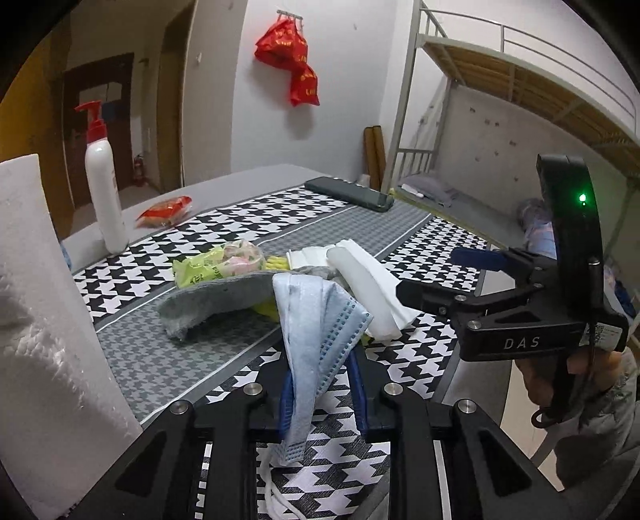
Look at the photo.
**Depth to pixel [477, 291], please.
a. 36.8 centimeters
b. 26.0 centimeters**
b. 26.0 centimeters

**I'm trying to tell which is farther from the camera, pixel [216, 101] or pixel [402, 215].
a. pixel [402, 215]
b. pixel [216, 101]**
b. pixel [216, 101]

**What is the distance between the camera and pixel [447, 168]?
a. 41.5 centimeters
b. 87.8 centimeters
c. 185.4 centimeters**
c. 185.4 centimeters

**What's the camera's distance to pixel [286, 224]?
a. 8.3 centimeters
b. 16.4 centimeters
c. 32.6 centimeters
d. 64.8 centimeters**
c. 32.6 centimeters

